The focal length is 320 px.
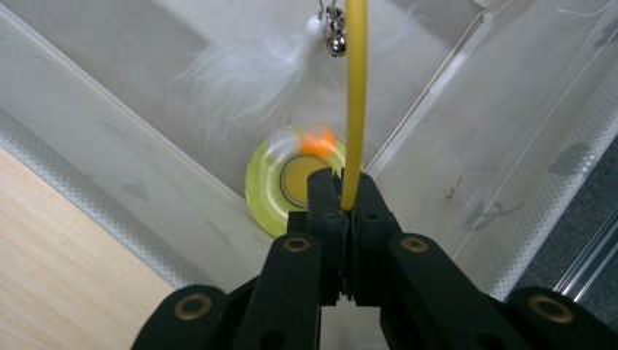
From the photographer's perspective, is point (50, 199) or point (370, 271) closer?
point (370, 271)

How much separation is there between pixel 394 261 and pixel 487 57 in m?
0.219

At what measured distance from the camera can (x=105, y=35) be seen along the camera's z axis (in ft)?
0.877

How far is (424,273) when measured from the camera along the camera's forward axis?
6.2cm

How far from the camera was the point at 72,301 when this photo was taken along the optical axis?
0.270m

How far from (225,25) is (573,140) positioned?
0.862 ft

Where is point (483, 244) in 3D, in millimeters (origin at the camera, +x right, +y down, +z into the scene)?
(56, 22, 102)

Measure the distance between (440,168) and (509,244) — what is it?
83 mm

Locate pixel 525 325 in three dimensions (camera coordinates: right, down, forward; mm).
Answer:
(37, 26, 54)

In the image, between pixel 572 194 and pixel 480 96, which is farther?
pixel 480 96

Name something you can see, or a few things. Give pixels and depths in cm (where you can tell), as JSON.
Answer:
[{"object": "thin yellow wand", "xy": [357, 102]}, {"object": "wand dangle white feathers", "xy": [255, 75], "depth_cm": 27.2}]

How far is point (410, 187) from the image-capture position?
19.3 centimetres

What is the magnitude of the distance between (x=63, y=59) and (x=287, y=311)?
0.316m

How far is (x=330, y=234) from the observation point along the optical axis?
3.24 inches

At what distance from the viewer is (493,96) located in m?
0.170

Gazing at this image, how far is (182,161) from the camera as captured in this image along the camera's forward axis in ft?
0.873

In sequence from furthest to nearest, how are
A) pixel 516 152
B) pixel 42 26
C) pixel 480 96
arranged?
pixel 42 26
pixel 480 96
pixel 516 152

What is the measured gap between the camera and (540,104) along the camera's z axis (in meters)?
0.124
